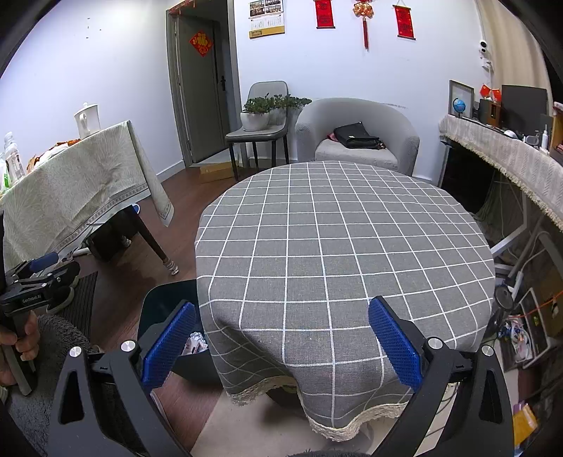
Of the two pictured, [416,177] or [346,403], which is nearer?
[346,403]

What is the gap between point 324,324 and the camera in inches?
7.00

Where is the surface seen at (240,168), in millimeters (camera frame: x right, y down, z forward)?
(-395, -678, 2031)

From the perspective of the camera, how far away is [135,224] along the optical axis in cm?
74.3

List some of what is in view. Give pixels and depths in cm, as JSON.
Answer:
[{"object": "checked tablecloth", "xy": [345, 246], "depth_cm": 26.2}]

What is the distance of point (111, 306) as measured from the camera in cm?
78.7

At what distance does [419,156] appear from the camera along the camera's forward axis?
1433 millimetres

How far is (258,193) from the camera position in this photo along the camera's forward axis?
39.4 centimetres

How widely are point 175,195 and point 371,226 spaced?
1.809 metres

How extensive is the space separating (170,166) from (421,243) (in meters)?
2.513

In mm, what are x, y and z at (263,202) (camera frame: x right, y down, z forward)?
(-31, -59, 366)

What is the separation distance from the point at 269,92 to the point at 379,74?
899 millimetres

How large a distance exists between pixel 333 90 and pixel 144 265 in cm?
179.6

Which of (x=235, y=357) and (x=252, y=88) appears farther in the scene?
(x=252, y=88)

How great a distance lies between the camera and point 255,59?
138.1cm

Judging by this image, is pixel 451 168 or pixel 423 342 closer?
pixel 423 342

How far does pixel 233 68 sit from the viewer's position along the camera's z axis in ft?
4.851

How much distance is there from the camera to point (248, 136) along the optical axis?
1.374m
